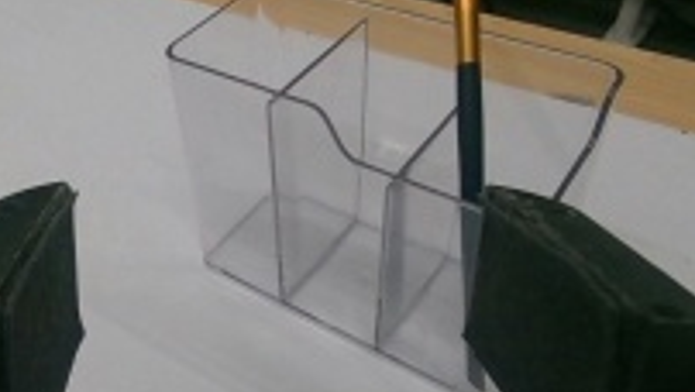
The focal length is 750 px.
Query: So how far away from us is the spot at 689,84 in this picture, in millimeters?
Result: Approx. 447 mm.
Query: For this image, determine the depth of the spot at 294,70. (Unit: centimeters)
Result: Approx. 29.1 cm.
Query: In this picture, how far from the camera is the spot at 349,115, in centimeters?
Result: Approx. 28.1 cm.
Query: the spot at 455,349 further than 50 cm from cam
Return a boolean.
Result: False
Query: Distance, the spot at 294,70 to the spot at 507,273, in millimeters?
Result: Approx. 205 mm.
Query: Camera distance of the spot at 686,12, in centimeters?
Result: Approx. 186.0 cm.
